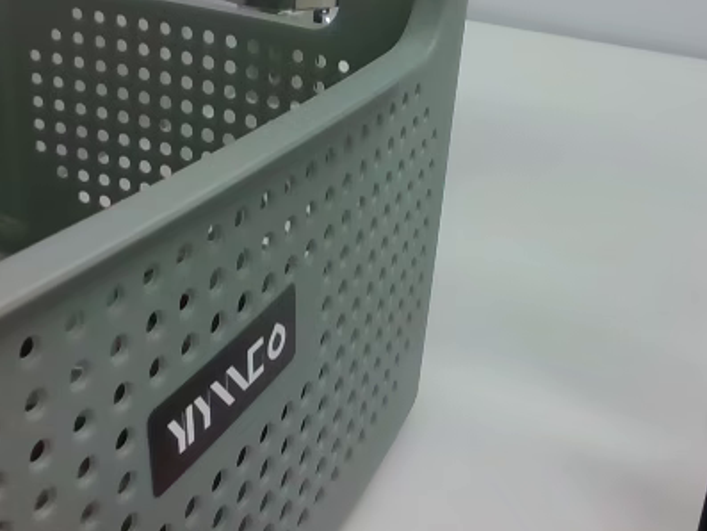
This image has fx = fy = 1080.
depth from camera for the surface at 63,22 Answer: 43.3 centimetres
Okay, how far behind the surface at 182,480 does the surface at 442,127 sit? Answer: 10.8 centimetres
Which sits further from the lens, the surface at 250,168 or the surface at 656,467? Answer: the surface at 656,467
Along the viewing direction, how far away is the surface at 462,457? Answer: 38.1 centimetres
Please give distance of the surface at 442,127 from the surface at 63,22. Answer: 18.1 centimetres
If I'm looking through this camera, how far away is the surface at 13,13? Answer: 43.5 centimetres
